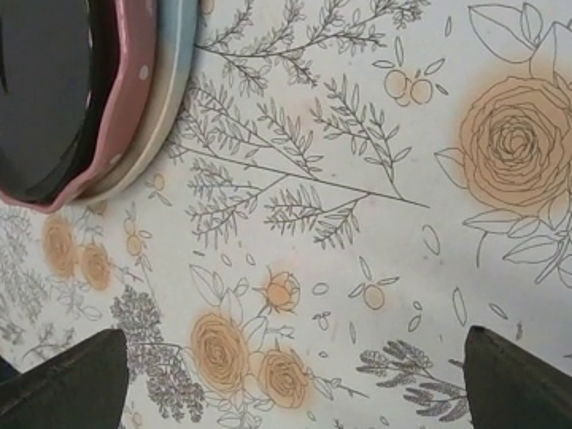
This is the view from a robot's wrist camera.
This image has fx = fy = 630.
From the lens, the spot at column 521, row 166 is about 190 mm away.
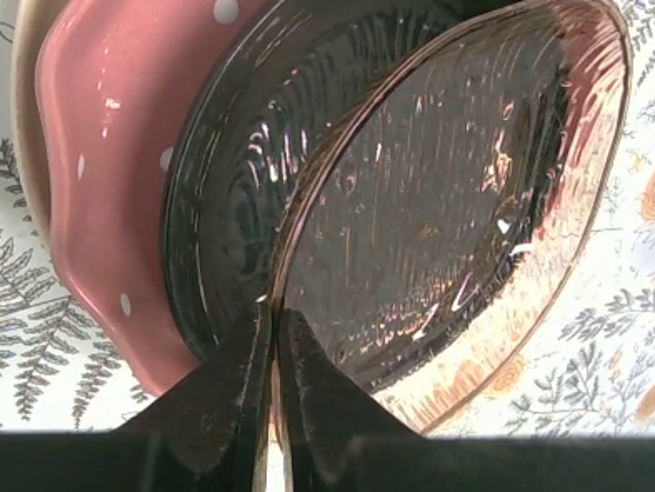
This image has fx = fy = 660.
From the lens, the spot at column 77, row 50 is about 135 mm away.
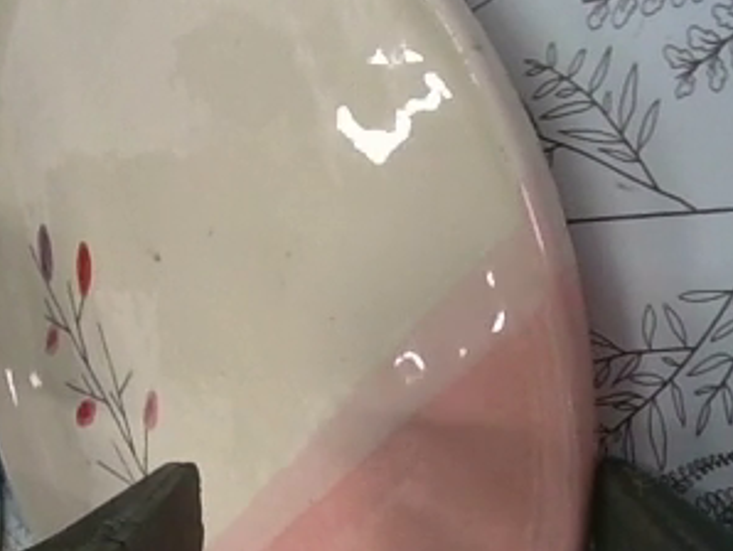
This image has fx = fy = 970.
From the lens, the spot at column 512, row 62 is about 148 mm away.
